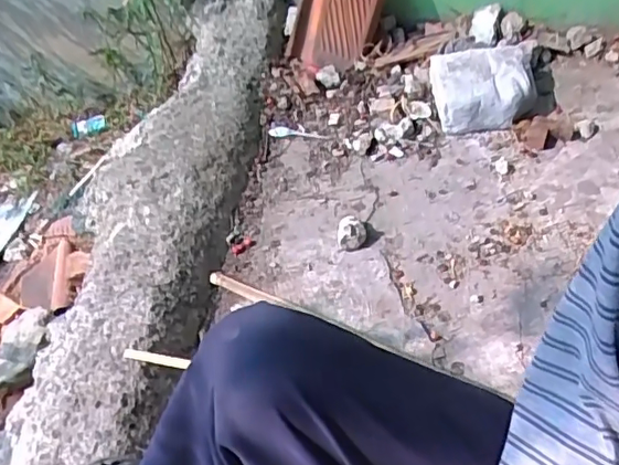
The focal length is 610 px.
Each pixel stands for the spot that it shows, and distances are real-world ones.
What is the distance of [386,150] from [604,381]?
3.589ft

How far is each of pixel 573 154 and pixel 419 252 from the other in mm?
448

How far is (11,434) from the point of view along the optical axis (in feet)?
3.427

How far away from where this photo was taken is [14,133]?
8.005 feet

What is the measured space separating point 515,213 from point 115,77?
162.3 centimetres

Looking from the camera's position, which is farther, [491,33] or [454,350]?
[491,33]

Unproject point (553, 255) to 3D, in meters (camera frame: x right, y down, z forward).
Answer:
(0.472, 0.045, 1.179)

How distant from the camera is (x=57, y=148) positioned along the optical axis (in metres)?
2.230

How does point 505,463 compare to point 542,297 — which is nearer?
point 505,463

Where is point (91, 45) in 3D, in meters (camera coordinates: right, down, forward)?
(-0.793, -0.677, 2.267)

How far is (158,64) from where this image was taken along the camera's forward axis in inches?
82.91

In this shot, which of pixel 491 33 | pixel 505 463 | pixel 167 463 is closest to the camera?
pixel 505 463

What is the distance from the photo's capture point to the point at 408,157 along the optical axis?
4.691ft

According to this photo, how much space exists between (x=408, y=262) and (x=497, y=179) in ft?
1.012

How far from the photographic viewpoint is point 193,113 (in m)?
1.548

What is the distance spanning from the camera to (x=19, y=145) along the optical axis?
233.0 cm

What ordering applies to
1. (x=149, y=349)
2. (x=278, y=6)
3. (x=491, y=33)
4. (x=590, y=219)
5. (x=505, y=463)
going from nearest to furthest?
(x=505, y=463)
(x=149, y=349)
(x=590, y=219)
(x=491, y=33)
(x=278, y=6)

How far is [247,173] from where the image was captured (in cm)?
143.9

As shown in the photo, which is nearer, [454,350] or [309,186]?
[454,350]

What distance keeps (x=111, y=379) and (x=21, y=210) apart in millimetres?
1311

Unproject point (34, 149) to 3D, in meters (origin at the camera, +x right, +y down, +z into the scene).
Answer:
(-1.005, -0.302, 2.278)

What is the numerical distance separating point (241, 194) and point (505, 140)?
0.626 m

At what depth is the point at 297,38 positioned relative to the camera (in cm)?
161.1
